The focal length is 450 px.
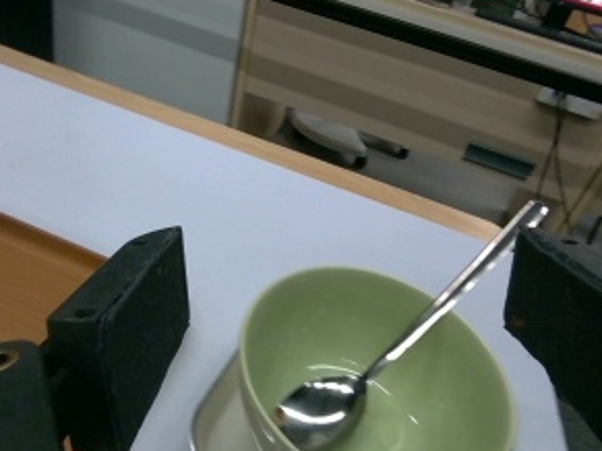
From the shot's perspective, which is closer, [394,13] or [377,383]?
[377,383]

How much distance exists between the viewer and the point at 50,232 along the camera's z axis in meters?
0.309

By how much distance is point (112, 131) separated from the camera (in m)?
0.452

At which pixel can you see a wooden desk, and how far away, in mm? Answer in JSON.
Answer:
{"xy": [452, 92], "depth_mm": 1302}

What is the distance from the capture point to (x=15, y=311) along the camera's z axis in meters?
0.246

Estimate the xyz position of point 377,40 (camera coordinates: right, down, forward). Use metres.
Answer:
(0.224, -0.541, 1.303)

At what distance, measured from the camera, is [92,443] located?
0.224ft

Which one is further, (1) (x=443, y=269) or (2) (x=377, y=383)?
(1) (x=443, y=269)

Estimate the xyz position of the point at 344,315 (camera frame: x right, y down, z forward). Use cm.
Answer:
(2.4, 4.9, 24.5)

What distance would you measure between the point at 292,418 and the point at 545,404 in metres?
0.178

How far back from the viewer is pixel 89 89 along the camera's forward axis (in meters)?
0.568

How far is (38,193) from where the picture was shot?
13.46 inches

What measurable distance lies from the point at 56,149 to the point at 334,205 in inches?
10.02

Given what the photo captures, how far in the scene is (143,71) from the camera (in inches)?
62.05

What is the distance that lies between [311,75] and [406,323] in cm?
129.3

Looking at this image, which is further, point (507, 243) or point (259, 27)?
point (259, 27)

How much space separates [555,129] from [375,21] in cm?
63.3

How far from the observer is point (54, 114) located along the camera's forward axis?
17.88 inches
